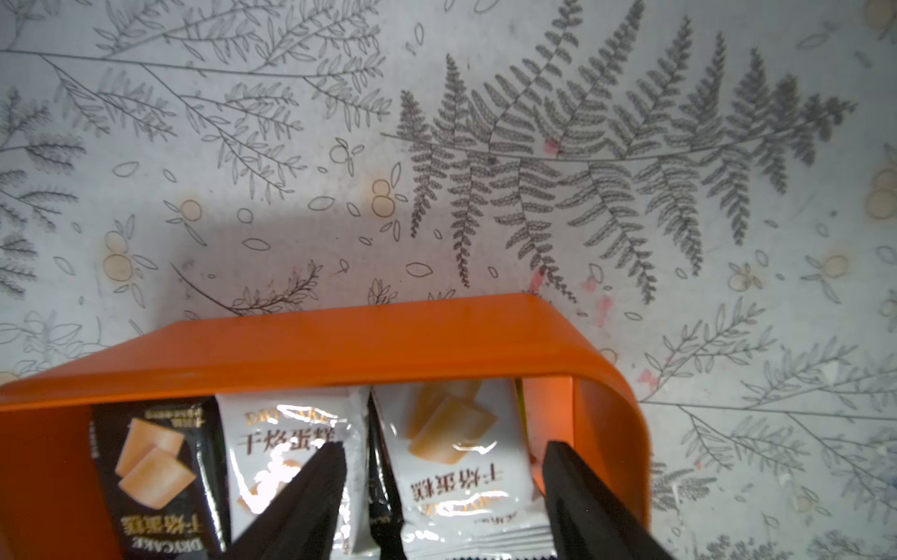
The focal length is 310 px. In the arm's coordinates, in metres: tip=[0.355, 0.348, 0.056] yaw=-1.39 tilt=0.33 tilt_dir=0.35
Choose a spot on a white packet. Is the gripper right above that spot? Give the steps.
White packet: at (456, 460)
Going straight down, the gripper lands at: (447, 439)
Offset right in the image ≈ 0.003 m
Offset up in the image ≈ -0.008 m
Image right, in the arm's axes = (cos(yaw), sin(yaw)) = (cos(-1.39), sin(-1.39)) = (0.180, -0.984)
Image up, in the arm's axes = (-sin(yaw), cos(yaw)) = (0.984, 0.180)
Move = offset right × image right + offset up × image up = 0.003 × (0.180, -0.984) + (-0.008) × (0.984, 0.180) = (-0.007, -0.004) m
Target = tip + move = (0.355, 0.348) + (-0.007, -0.004) = (0.348, 0.344) m
Distance to move = √((-0.007)² + (-0.004)²) = 0.008 m
Lined up (within 0.02 m)? 0.008 < 0.02, so yes
